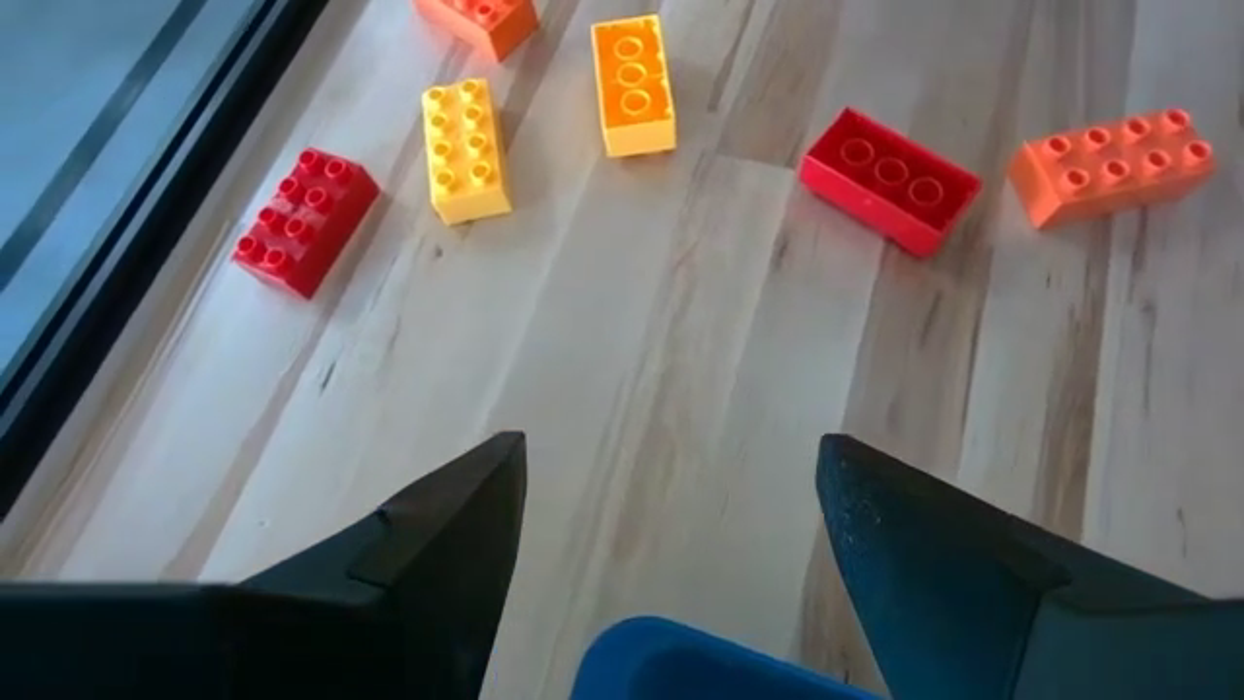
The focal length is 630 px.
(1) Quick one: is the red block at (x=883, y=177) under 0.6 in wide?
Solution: no
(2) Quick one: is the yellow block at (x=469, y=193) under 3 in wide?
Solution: yes
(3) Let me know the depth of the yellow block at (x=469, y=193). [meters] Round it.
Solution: 0.27 m
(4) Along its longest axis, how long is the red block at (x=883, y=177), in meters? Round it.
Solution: 0.06 m
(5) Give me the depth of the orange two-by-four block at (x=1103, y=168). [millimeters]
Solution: 244 mm
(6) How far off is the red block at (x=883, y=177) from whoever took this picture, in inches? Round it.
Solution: 10 in
